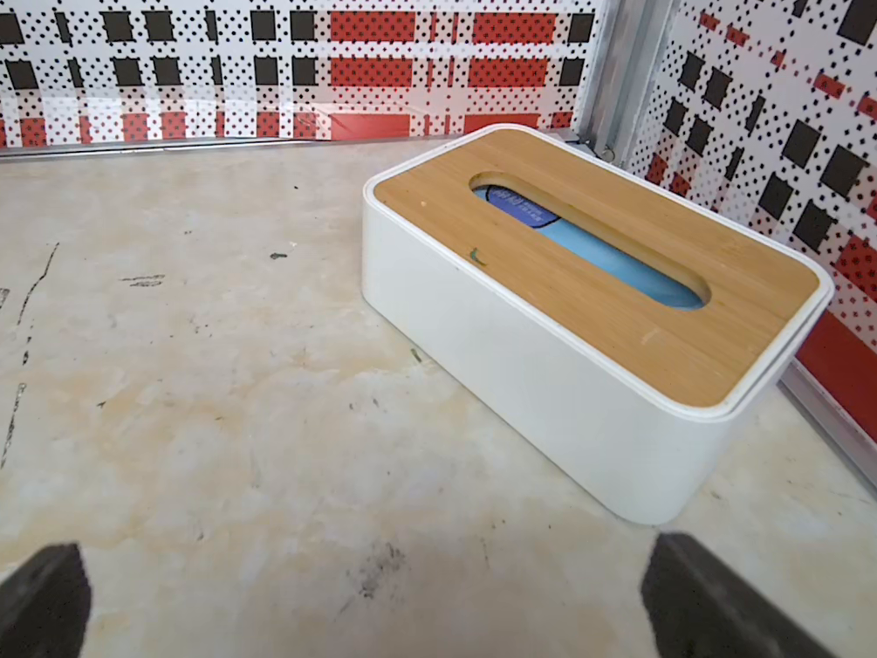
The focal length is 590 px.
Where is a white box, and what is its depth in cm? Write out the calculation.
Location: (513, 377)
Edge pixels: (405, 162), (747, 411)
Span in pixels = √((747 − 405)² + (411 − 162)²) = 423 px
True span ≈ 17.9 cm
Distance from the camera = focal length × true span / span in pixels = 590 × 17.9 / 423 = 25.0 cm
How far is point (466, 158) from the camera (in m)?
0.316
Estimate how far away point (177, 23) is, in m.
0.453
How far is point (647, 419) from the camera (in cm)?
19.6
